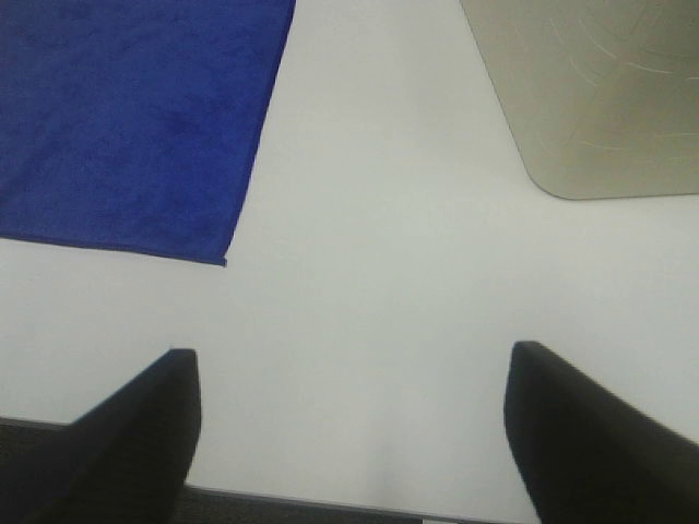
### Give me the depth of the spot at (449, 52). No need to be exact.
roughly 20in

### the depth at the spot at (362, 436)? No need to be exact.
roughly 13in

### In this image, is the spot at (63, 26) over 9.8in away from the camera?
yep

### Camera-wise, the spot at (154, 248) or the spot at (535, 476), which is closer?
the spot at (535, 476)

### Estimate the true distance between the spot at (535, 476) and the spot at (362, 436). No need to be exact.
roughly 9in

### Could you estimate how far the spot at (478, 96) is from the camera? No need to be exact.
roughly 19in

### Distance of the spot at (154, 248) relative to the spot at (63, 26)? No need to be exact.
roughly 10in

